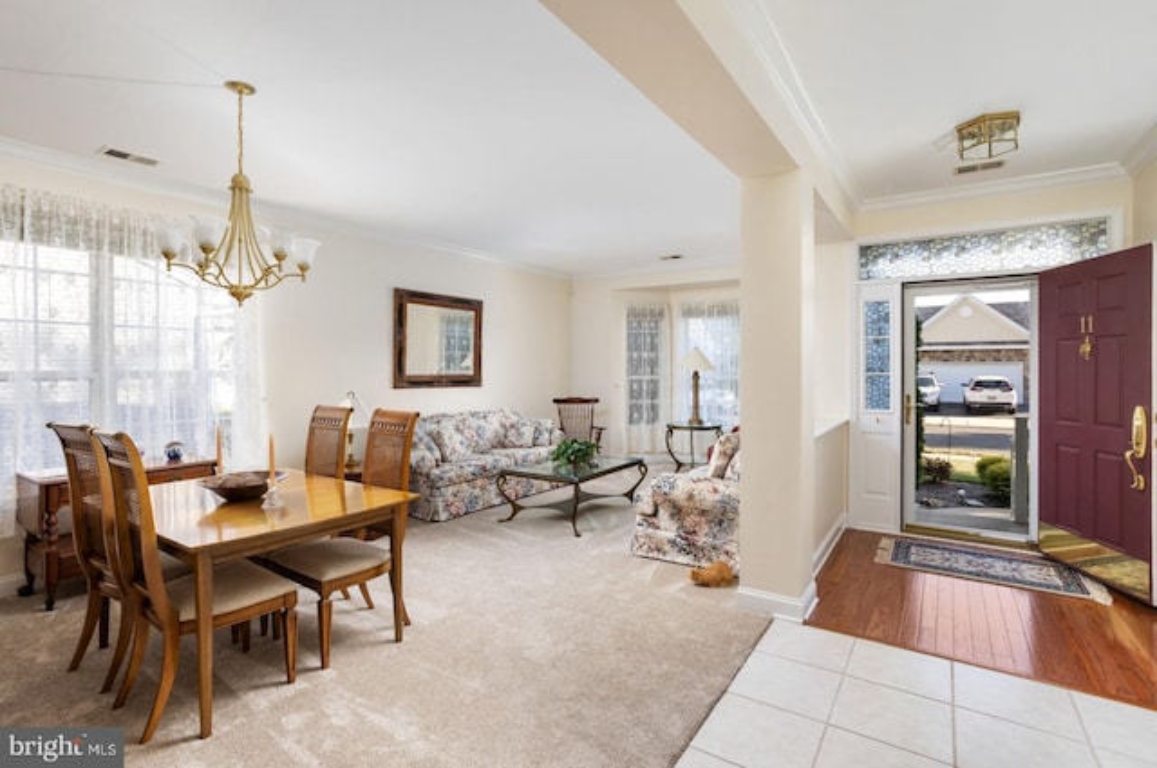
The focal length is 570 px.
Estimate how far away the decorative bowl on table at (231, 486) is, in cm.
258.6
